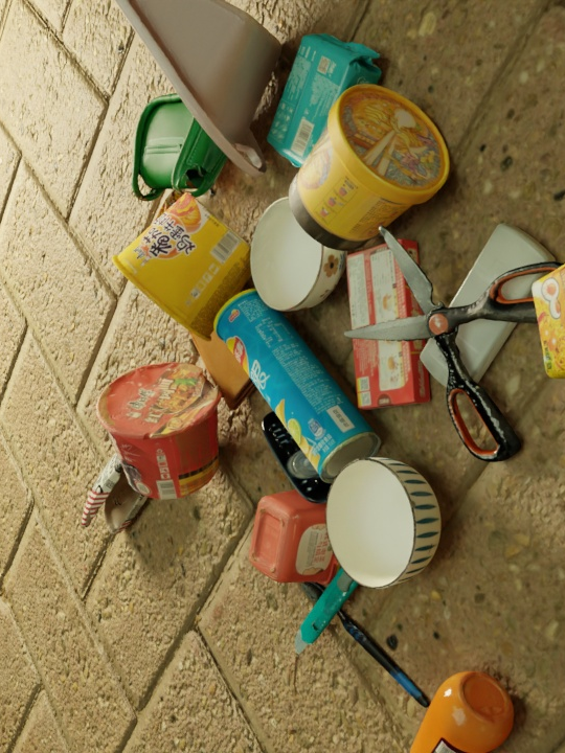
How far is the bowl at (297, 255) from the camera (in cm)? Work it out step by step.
Edge pixels: (256, 224), (330, 293)
Physical size ≈ 10.2 cm
Size in the image = √((330 - 256)² + (293 - 224)²) = 101 px
Focal length ≈ 960 px
Depth = focal length · physical size / size in the image = 960 · 10.2 / 101 = 97.0 cm
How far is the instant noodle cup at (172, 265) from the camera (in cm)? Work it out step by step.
Edge pixels: (116, 254), (210, 335)
Physical size ≈ 13.4 cm
Size in the image = √((210 - 116)² + (335 - 254)²) = 124 px
Depth = focal length · physical size / size in the image = 960 · 13.4 / 124 = 103.7 cm
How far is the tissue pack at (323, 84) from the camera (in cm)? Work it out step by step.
Edge pixels: (340, 40), (296, 167)
Physical size ≈ 13.4 cm
Size in the image = √((340 - 296)² + (167 - 40)²) = 134 px
Depth = focal length · physical size / size in the image = 960 · 13.4 / 134 = 96.0 cm
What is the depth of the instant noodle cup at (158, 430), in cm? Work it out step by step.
Edge pixels: (158, 363), (158, 499)
Physical size ≈ 15.5 cm
Size in the image = 499 - 363 = 136 px
Depth = focal length · physical size / size in the image = 960 · 15.5 / 136 = 109.4 cm
